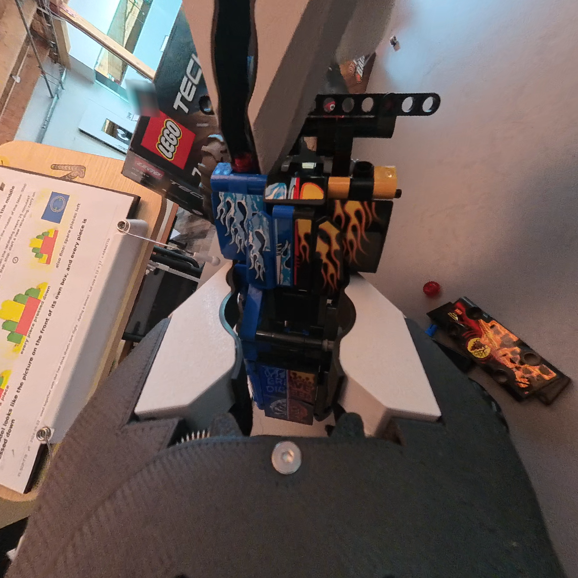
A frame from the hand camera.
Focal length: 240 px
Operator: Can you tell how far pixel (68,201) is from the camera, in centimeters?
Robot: Roughly 24.7 cm.
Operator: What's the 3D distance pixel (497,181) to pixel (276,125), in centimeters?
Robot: Roughly 16.1 cm.
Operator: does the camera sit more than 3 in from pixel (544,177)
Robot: Yes.
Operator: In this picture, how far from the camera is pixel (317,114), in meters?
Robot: Roughly 0.101 m.
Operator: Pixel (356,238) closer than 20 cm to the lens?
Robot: Yes.
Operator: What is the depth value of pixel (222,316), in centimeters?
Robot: Roughly 9.2 cm.
